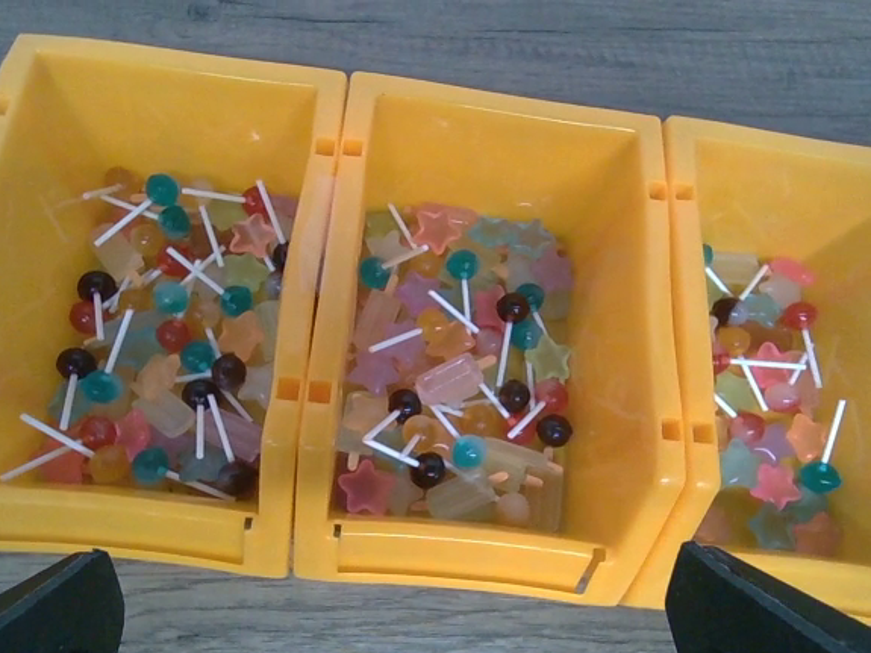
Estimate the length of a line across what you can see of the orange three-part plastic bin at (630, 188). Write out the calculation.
Physical size ~ 18.2 cm
Edges: (375, 580), (424, 82)
Size in pixels = sqrt((424 - 375)**2 + (580 - 82)**2) = 500 px
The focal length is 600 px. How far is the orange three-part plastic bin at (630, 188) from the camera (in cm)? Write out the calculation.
Distance = focal length * physical size / size in pixels = 600 * 18.2 / 500 = 21.8 cm
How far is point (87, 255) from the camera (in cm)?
25.7
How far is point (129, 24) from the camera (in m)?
0.313
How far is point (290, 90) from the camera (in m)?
0.217
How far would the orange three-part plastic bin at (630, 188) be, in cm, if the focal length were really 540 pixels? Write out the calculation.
Distance = focal length * physical size / size in pixels = 540 * 18.2 / 500 = 19.7 cm
